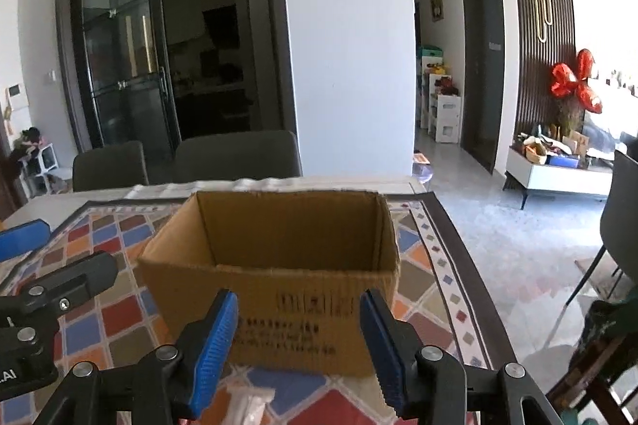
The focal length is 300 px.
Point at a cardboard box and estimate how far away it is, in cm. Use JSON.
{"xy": [298, 258], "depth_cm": 38.3}
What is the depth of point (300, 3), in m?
1.121
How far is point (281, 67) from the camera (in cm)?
129.4
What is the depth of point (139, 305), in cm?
39.6
